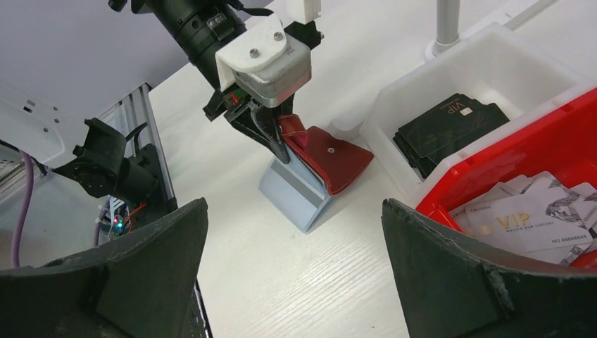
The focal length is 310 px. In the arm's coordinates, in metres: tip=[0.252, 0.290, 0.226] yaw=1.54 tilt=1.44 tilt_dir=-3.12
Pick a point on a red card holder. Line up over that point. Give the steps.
Red card holder: pixel (338, 160)
Where the gripper would land: (368, 284)
Gap right in the picture ≈ -0.018 m
Gap up in the picture ≈ 0.153 m
Picture right, in the arm's axes = (cos(yaw), sin(yaw)) = (cos(1.54), sin(1.54)) = (0.031, 1.000)
Picture up, in the arm's axes = (-sin(yaw), cos(yaw)) = (-1.000, 0.031)
Move = gap right * picture right + gap up * picture up = -0.018 * (0.031, 1.000) + 0.153 * (-1.000, 0.031) = (-0.154, -0.013) m
Target = tip + move = (0.252, 0.290) + (-0.154, -0.013) = (0.098, 0.277) m
Distance to move = sqrt((-0.154)^2 + (-0.013)^2) = 0.155 m
Lined up already (within 0.02 m)? 0.155 >= 0.02, so no
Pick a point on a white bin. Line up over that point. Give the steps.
White bin: pixel (494, 70)
Where the gripper would land: (368, 284)
Gap right in the picture ≈ 0.178 m
Gap up in the picture ≈ 0.218 m
Picture right, in the arm's axes = (cos(yaw), sin(yaw)) = (cos(1.54), sin(1.54)) = (0.031, 1.000)
Picture up, in the arm's axes = (-sin(yaw), cos(yaw)) = (-1.000, 0.031)
Move = gap right * picture right + gap up * picture up = 0.178 * (0.031, 1.000) + 0.218 * (-1.000, 0.031) = (-0.212, 0.185) m
Target = tip + move = (0.252, 0.290) + (-0.212, 0.185) = (0.040, 0.475) m
Distance to move = sqrt((-0.212)^2 + 0.185^2) = 0.281 m
Lined up already (within 0.02 m)? 0.281 >= 0.02, so no
